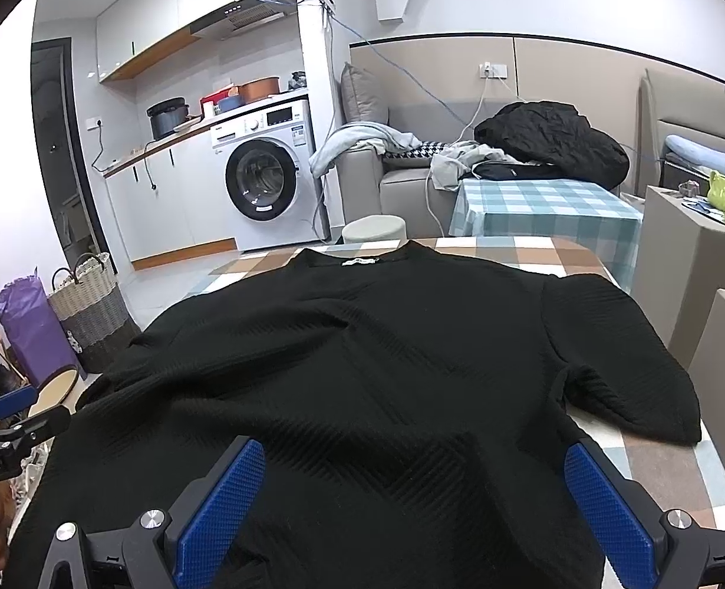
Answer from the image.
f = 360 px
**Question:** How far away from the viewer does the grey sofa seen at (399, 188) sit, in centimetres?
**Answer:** Maybe 171.4 centimetres.

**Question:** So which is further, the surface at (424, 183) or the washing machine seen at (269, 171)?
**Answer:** The washing machine seen at (269, 171), by depth.

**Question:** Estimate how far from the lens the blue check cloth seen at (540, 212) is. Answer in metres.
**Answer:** It's 0.990 metres away.

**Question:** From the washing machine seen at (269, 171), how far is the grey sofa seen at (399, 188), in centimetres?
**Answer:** 82.1 centimetres

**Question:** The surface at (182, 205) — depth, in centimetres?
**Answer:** Roughly 228.3 centimetres from the viewpoint.

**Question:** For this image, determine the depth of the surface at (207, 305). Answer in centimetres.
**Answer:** Depth: 47.5 centimetres.

